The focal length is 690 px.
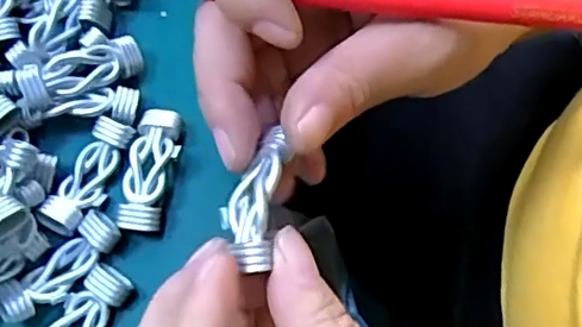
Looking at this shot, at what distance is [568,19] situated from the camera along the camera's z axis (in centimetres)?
19.0

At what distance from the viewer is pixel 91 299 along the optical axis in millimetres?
233

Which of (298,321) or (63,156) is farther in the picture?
(63,156)

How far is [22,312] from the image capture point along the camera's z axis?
0.743ft

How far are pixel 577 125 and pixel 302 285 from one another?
153mm

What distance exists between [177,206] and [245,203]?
63 millimetres

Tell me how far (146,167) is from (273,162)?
2.72 inches

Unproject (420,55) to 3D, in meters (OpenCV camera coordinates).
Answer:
(0.038, -0.032, 0.200)

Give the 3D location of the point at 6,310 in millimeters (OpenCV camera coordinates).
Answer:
(-91, 47, 226)

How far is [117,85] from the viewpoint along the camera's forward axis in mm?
263

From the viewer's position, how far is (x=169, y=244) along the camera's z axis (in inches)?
9.73

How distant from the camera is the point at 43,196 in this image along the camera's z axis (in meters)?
0.242

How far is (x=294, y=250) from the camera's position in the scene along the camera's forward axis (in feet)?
0.610

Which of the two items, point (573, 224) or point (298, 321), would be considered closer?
point (298, 321)

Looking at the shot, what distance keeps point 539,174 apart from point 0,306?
8.75 inches

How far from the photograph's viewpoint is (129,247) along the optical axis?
0.245 m

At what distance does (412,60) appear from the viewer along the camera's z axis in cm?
20.1

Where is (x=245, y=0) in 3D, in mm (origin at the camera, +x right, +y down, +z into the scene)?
(-12, -44, 184)

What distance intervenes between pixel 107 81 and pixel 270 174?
3.83 inches

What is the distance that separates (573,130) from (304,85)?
5.46 inches
